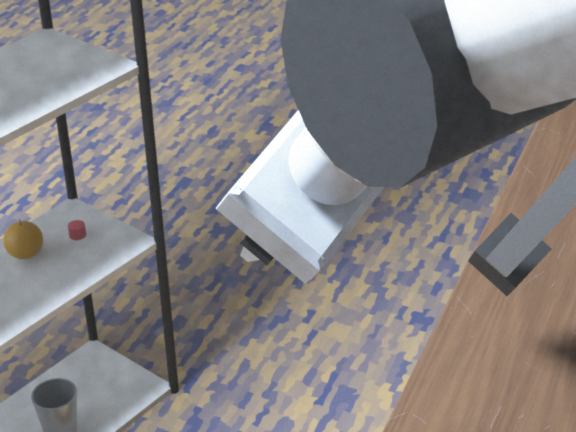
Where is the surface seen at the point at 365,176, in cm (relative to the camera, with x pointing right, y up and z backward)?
(3.1, 1.6, -45.8)

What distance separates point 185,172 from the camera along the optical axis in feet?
8.42

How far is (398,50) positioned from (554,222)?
1.082 feet

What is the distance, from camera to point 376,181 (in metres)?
0.45

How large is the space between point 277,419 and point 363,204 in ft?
4.59

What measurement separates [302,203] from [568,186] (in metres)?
0.21

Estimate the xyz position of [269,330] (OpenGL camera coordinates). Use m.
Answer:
(-0.034, -0.210, -2.119)

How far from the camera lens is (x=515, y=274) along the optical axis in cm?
74.7

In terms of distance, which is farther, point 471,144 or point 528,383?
point 528,383

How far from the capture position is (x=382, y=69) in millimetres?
424

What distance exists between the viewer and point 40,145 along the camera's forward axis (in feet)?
8.77

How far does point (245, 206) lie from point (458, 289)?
35.1 cm

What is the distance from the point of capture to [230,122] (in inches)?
108.15

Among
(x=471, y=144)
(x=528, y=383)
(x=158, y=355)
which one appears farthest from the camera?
(x=158, y=355)

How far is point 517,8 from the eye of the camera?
384 millimetres

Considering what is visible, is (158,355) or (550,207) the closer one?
(550,207)

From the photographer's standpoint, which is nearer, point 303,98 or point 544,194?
point 303,98

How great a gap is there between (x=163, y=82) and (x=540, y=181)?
2.02 metres

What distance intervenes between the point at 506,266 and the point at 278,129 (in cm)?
199.6

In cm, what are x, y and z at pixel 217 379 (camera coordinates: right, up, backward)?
(-12.2, -28.4, -201.5)

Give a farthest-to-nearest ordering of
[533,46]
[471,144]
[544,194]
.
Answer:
[544,194] → [471,144] → [533,46]

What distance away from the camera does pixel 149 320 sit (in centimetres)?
214.8

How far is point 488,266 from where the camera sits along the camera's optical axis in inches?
29.72
